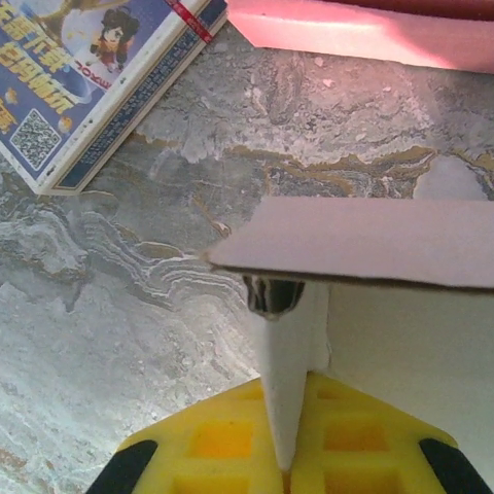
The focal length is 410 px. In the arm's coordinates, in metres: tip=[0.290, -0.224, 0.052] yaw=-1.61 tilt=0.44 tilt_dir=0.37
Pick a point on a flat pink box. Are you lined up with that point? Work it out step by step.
Flat pink box: pixel (410, 31)
Spot straight below the gripper: (308, 352)
Error right in the image ≈ 0.027 m
Error up in the image ≈ 0.083 m
Image right, in the arm's axes = (cos(yaw), sin(yaw)) = (cos(-1.61), sin(-1.61)) = (-0.039, -0.999)
Image up, in the arm's axes = (-sin(yaw), cos(yaw)) = (0.999, -0.039)
Move = error right × image right + error up × image up = 0.027 × (-0.039, -0.999) + 0.083 × (0.999, -0.039) = (0.082, -0.030) m
New position = tip + move = (0.290, -0.224) + (0.082, -0.030) = (0.372, -0.254) m
Distance to move = √(0.082² + (-0.030)²) = 0.087 m
Lined up (within 0.02 m)? 0.087 ≥ 0.02, so no
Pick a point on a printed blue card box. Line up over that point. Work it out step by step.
Printed blue card box: pixel (81, 72)
Spot straight below the gripper: (308, 352)
Error right in the image ≈ -0.063 m
Error up in the image ≈ 0.085 m
Image right, in the arm's axes = (cos(yaw), sin(yaw)) = (cos(-1.61), sin(-1.61)) = (-0.039, -0.999)
Image up, in the arm's axes = (-sin(yaw), cos(yaw)) = (0.999, -0.039)
Move = error right × image right + error up × image up = -0.063 × (-0.039, -0.999) + 0.085 × (0.999, -0.039) = (0.087, 0.060) m
New position = tip + move = (0.290, -0.224) + (0.087, 0.060) = (0.377, -0.164) m
Distance to move = √(0.087² + 0.060²) = 0.106 m
Already lined up (within 0.02 m)? 0.106 ≥ 0.02, so no
